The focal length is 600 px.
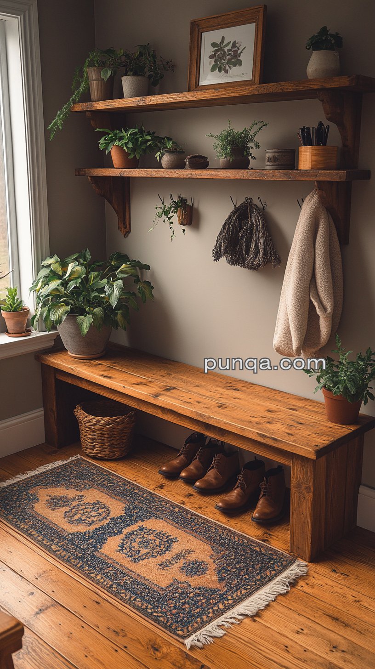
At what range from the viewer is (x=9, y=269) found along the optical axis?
3.20 metres

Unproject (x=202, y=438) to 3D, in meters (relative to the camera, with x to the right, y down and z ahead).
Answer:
(0.08, 0.53, 3.05)

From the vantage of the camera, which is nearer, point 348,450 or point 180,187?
point 348,450

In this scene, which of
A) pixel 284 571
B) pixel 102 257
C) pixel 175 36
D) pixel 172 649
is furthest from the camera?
pixel 102 257

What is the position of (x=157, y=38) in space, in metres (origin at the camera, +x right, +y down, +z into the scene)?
(-0.14, -1.44, 2.92)

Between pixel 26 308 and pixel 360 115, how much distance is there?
1.90m

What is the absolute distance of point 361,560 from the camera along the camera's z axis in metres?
2.32

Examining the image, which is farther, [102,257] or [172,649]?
[102,257]

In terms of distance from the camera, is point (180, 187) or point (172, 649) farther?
point (180, 187)

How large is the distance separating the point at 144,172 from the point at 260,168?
0.56 meters

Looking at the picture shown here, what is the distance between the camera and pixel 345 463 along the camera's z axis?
7.89 ft

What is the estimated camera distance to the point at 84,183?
3342 mm

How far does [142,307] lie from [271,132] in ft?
3.99

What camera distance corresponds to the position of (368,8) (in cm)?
219

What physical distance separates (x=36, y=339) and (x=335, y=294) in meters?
1.62

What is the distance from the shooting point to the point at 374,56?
2193 mm

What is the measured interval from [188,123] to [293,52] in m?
0.65

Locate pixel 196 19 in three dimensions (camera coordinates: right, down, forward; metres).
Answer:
(0.04, -1.38, 2.63)

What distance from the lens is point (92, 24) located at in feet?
10.6

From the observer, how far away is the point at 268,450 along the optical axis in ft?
7.64

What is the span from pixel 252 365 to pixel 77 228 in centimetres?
129

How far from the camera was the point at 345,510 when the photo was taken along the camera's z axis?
8.11ft

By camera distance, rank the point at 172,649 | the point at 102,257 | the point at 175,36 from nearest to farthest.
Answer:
the point at 172,649 → the point at 175,36 → the point at 102,257
